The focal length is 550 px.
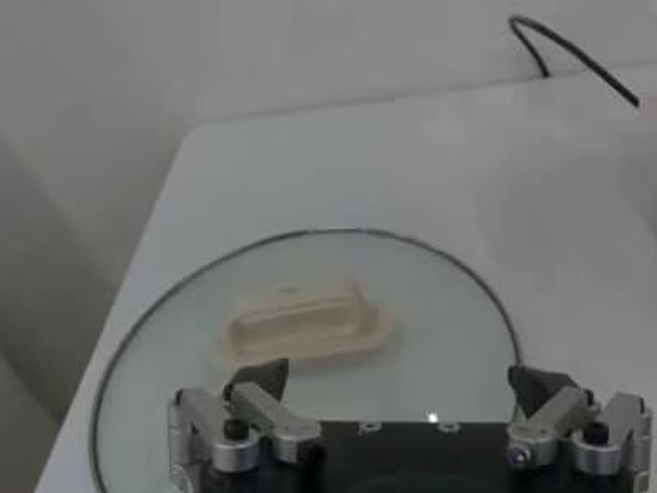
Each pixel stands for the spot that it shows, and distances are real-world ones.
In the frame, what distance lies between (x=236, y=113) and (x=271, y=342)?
38.7 cm

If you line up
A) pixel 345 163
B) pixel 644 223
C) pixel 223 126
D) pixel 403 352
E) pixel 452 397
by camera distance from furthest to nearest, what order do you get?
pixel 223 126 → pixel 345 163 → pixel 644 223 → pixel 403 352 → pixel 452 397

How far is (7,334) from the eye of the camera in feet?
2.701

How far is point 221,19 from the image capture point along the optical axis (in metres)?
0.585

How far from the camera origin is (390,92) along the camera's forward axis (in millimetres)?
643

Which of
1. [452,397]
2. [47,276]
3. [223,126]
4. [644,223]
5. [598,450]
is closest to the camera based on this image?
[598,450]

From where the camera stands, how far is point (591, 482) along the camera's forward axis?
0.139 metres

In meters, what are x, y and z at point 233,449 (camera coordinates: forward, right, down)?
(0.148, -0.025, 0.054)

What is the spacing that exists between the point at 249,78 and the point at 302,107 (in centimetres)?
6.9

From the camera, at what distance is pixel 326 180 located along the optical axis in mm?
526

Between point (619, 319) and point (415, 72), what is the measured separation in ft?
1.284

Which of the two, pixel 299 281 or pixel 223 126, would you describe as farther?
pixel 223 126

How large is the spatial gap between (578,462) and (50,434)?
0.766 metres

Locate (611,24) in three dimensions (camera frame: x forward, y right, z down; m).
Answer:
(0.606, 0.330, -0.259)

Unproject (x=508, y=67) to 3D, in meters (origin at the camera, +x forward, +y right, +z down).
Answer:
(0.629, 0.214, -0.212)

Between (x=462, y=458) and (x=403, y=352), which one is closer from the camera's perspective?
(x=462, y=458)

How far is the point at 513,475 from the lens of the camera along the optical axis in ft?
0.467

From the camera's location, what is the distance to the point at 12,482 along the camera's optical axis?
2.181ft

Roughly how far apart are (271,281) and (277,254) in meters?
0.032

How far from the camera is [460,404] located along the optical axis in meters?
0.313

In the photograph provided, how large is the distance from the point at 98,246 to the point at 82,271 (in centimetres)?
5.0

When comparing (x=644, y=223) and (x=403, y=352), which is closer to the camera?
(x=403, y=352)

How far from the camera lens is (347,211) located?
483mm
